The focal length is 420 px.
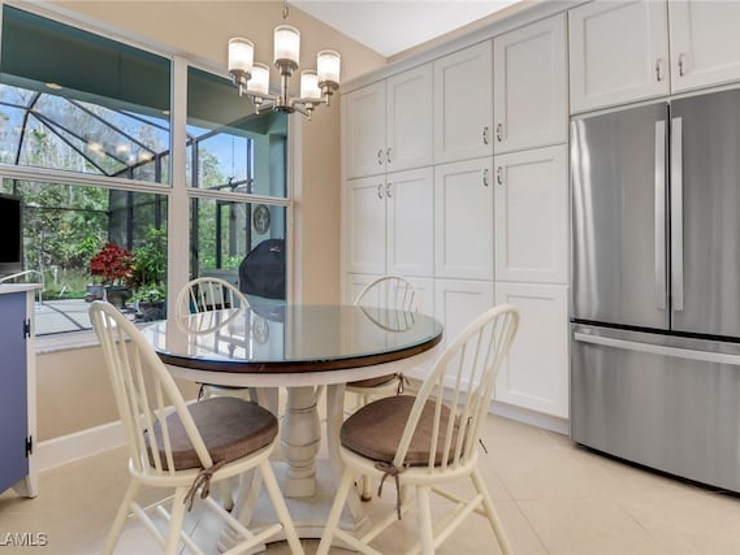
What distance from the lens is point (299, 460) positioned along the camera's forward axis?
5.61 feet

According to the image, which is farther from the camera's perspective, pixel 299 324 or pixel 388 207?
pixel 388 207

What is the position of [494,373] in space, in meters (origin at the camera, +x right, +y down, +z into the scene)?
(0.36, 0.28, 1.21)

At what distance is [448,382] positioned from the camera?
2968 mm

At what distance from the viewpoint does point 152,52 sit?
103 inches

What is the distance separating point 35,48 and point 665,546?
3.63 m

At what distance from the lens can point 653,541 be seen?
1.56 meters

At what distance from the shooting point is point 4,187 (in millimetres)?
2094

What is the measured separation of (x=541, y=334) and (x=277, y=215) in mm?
2209

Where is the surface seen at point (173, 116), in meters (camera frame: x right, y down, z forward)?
(-1.26, -1.04, 2.72)

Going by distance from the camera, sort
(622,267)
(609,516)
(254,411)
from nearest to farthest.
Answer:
1. (254,411)
2. (609,516)
3. (622,267)

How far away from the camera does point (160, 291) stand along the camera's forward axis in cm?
272

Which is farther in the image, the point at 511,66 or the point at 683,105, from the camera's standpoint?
the point at 511,66

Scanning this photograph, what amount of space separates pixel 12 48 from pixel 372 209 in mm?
2323

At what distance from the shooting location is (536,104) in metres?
2.49

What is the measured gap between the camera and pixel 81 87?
2.37 meters

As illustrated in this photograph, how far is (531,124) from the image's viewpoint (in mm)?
2516

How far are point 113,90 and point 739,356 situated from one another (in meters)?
3.47

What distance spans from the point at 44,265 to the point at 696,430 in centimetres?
332

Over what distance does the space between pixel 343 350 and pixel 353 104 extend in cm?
286

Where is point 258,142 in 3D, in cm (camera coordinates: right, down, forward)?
(-88, -106, 332)

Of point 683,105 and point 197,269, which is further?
point 197,269

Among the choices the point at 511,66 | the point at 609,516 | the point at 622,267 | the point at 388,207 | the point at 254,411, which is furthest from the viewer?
the point at 388,207
